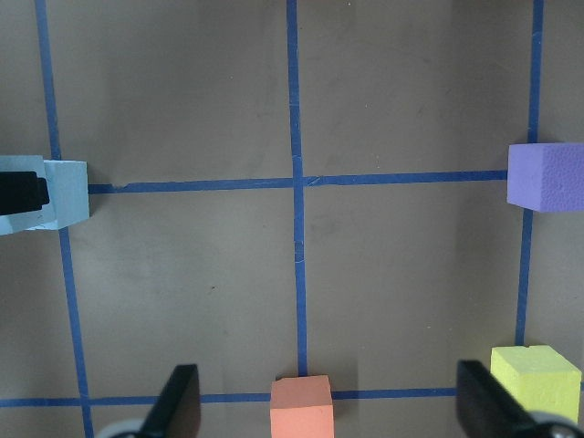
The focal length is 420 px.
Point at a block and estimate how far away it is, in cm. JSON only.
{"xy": [301, 403], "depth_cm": 41.6}
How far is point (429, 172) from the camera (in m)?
0.432
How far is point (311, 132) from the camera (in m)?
0.426
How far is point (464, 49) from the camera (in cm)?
41.2
